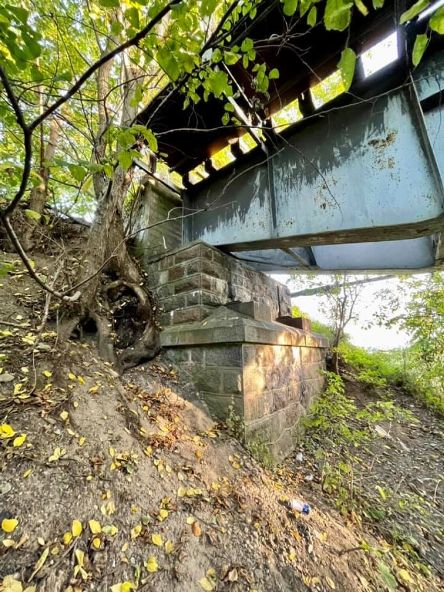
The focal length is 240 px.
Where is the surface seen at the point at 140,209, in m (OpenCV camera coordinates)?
(-1.20, -1.28, 3.58)

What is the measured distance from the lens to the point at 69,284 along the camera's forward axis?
240 cm

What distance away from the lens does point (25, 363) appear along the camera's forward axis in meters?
1.75

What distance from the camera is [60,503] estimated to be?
116 cm

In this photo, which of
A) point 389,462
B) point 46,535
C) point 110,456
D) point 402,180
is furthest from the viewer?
point 389,462

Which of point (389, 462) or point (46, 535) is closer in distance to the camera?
point (46, 535)

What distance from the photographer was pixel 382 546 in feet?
5.66

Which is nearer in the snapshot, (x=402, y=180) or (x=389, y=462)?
(x=402, y=180)

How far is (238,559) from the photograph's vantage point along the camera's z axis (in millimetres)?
1295

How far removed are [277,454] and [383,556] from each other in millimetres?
1009

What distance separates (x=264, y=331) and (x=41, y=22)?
4319 mm

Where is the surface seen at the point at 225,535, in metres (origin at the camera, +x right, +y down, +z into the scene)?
(0.02, 1.37, 1.38)

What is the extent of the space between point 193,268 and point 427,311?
16.0ft

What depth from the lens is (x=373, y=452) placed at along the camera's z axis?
302 centimetres

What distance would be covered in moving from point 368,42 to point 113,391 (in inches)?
140

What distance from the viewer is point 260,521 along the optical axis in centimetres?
155

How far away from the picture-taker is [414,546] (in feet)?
5.90

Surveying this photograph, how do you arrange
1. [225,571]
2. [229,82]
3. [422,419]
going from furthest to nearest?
[422,419] > [229,82] > [225,571]

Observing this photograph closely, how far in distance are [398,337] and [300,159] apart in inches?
190

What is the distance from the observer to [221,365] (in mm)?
2355

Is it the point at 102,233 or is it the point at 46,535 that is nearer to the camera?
the point at 46,535

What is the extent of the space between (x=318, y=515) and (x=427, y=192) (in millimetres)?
2524

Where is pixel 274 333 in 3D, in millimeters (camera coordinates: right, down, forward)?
(590, 422, 2711)
